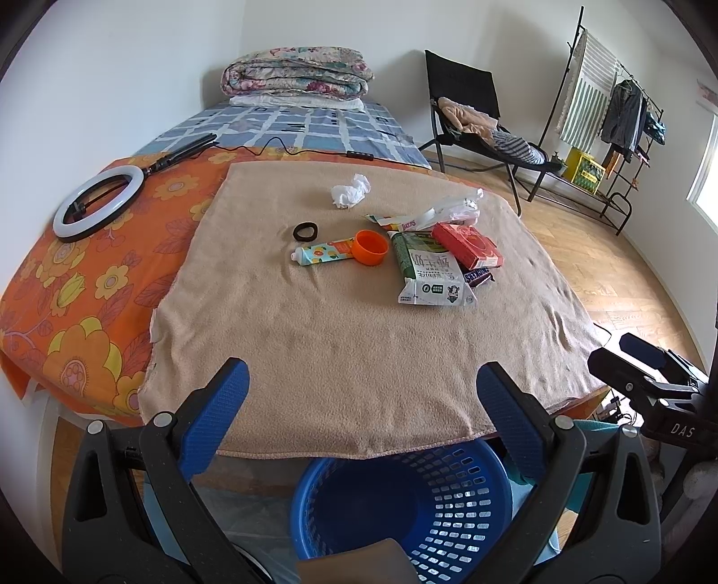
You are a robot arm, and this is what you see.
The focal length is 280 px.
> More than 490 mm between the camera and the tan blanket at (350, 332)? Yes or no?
No
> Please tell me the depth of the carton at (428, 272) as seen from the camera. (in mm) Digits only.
326
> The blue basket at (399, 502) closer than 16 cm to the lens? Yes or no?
No
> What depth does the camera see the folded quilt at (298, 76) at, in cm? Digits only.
102.0
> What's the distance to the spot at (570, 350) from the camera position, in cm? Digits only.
33.0
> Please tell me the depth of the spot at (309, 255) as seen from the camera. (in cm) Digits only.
34.3
